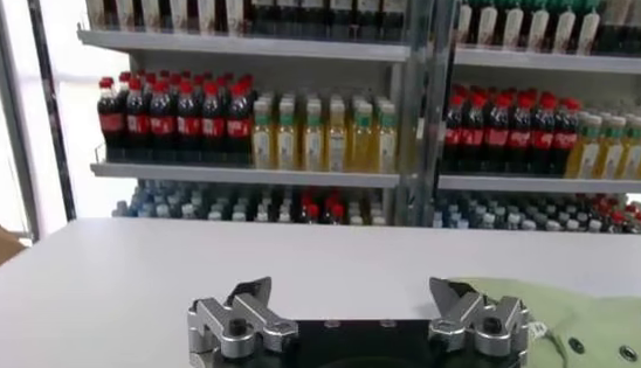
depth of point column 56, row 109
Tell me briefly.
About 38.8 inches from the camera.
Along the viewing direction, how far away is point column 261, row 134? Answer in a sentence.
It's 43.5 inches away.
In this picture, how far from the camera is point column 604, row 185? Tell me briefly.
Roughly 44.9 inches from the viewpoint.
need distance point column 349, row 313 to point column 604, row 185
Tell me briefly.
Straight line: 43.8 inches.
Point column 111, row 133 and point column 29, row 113: how much farther off is the second one? Answer in a sentence.
The gap is 24.7 inches.
Distance from camera to point column 392, row 18: does it exceed 20 inches? True or false?
true
Estimate how far from the lens point column 349, row 313 is. Answer in a sentence.
Point column 349, row 313 sits about 16.2 inches away.
